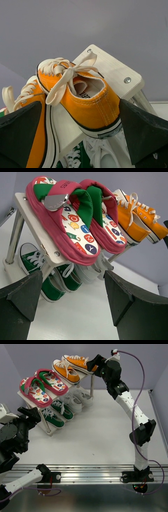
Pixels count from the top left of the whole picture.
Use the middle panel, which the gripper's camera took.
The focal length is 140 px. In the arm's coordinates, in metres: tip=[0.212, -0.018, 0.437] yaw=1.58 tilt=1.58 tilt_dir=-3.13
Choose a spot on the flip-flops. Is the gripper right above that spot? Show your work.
Flip-flops: pixel (70, 224)
Spot straight below the gripper: (14, 336)
Gap right in the picture ≈ 0.012 m
Gap up in the picture ≈ 0.144 m
Picture right, in the arm's axes = (cos(yaw), sin(yaw)) = (cos(1.58), sin(1.58)) = (-0.009, 1.000)
Picture up, in the arm's axes = (-sin(yaw), cos(yaw)) = (-1.000, -0.009)
Move = gap right * picture right + gap up * picture up = 0.012 * (-0.009, 1.000) + 0.144 * (-1.000, -0.009) = (-0.144, 0.011) m
New position = tip + move = (0.212, -0.018) + (-0.144, 0.011) = (0.068, -0.007) m
Length of the move = sqrt((-0.144)^2 + 0.011^2) = 0.144 m
Lined up (within 0.02 m)? 0.144 >= 0.02, so no
